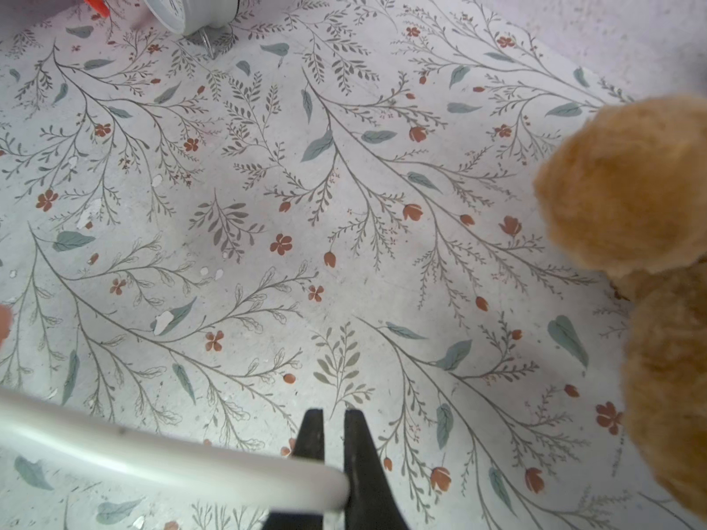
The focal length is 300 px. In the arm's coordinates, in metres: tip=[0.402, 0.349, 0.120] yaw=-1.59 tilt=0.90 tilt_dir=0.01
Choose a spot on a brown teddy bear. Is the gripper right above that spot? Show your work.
Brown teddy bear: pixel (648, 188)
Going straight down, the gripper lands at: (340, 418)
Gap right in the picture ≈ 0.101 m
Gap up in the picture ≈ 0.067 m
Picture right, in the arm's axes = (cos(yaw), sin(yaw)) = (cos(-1.59), sin(-1.59)) = (-0.019, -1.000)
Picture up, in the arm's axes = (-sin(yaw), cos(yaw)) = (1.000, -0.019)
Move = gap right * picture right + gap up * picture up = 0.101 * (-0.019, -1.000) + 0.067 * (1.000, -0.019) = (0.065, -0.102) m
Target = tip + move = (0.402, 0.349) + (0.065, -0.102) = (0.467, 0.247) m
Length of the move = sqrt(0.065^2 + (-0.102)^2) = 0.121 m
Lined up (within 0.02 m)? 0.121 >= 0.02, so no
